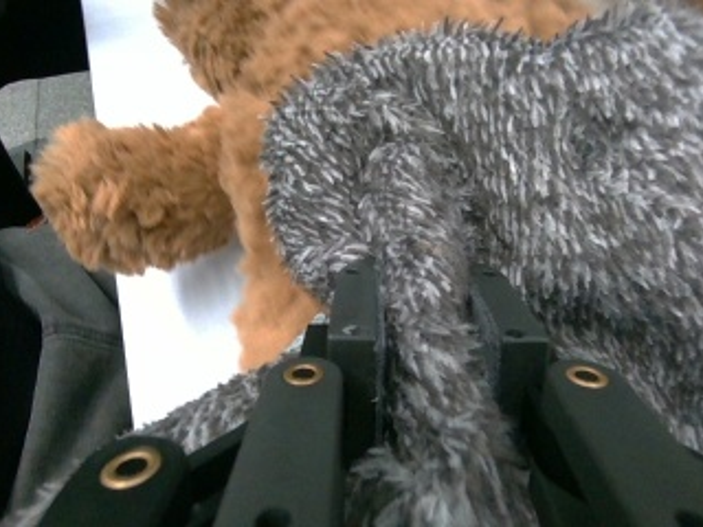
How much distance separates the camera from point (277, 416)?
0.062 meters

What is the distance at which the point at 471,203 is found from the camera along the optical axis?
12.2 centimetres

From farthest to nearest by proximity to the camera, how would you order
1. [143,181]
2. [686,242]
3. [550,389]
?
1. [143,181]
2. [686,242]
3. [550,389]

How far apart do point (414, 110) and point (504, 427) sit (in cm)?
9.2

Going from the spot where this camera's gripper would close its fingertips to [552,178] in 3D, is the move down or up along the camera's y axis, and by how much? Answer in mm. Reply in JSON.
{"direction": "up", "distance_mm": 29}

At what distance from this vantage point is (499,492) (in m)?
0.069

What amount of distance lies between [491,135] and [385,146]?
28mm

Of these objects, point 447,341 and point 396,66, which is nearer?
point 447,341

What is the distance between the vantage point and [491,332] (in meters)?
0.081

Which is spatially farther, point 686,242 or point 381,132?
point 381,132

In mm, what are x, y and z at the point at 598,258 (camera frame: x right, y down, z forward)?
(54, -1, 101)

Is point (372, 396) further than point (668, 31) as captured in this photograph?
No

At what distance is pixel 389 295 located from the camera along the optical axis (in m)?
0.094

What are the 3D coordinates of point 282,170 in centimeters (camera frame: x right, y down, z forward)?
(-2.1, -2.8, 14.5)

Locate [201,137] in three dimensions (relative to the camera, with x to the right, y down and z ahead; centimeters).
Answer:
(-6.3, -5.3, 20.1)

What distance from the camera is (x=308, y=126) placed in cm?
14.6

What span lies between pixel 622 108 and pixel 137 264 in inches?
6.90

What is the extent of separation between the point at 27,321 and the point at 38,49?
3.807 ft

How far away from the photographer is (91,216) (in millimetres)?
181

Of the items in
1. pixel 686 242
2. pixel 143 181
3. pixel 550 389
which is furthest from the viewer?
pixel 143 181

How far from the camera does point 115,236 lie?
18.3 cm

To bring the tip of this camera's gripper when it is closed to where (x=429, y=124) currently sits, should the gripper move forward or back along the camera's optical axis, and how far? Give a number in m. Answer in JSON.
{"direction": "forward", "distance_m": 0.020}

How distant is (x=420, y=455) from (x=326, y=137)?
0.097m

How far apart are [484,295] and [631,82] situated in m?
0.072

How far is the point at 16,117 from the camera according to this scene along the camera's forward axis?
150.9 cm

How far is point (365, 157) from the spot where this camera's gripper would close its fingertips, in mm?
45

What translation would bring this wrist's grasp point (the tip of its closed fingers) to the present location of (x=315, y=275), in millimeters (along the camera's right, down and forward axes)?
(-22, -5, 12)
